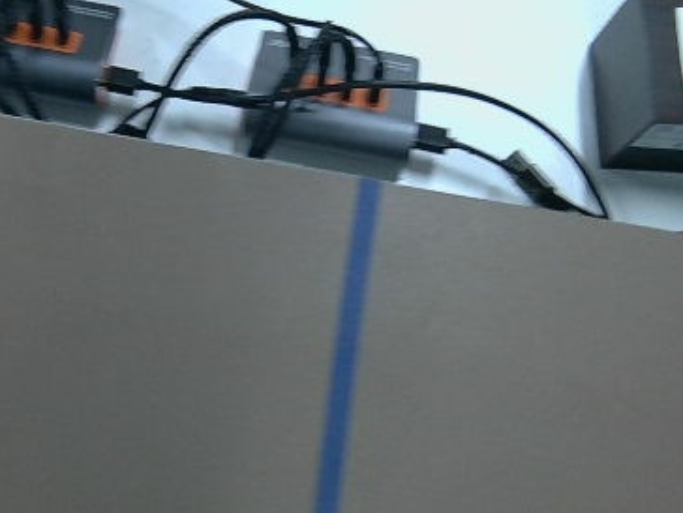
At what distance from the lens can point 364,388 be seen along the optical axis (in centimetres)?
36.4

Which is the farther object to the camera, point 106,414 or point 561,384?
point 561,384

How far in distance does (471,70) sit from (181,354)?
26.0 cm

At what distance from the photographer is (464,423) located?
36.5 centimetres

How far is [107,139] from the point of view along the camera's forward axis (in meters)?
0.38

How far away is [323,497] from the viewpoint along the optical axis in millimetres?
352

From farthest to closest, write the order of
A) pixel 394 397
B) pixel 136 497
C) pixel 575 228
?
1. pixel 575 228
2. pixel 394 397
3. pixel 136 497

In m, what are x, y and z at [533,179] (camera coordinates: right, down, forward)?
(0.106, -0.043, 0.493)

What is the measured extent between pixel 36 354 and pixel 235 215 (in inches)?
4.03

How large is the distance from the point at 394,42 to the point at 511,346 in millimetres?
218

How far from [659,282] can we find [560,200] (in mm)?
111

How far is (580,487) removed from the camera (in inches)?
14.37

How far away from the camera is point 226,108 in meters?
0.48

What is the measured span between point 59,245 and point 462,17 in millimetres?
288

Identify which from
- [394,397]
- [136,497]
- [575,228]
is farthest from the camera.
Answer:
[575,228]

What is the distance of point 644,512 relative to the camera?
366 mm

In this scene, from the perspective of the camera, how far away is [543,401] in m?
0.37

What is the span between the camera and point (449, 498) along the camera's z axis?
1.173 feet

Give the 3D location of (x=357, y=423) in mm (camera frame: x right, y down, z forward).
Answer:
(6, 69, 360)

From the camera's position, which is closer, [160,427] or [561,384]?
[160,427]

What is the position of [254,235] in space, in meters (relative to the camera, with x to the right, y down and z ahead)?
(-0.038, -0.009, 0.373)
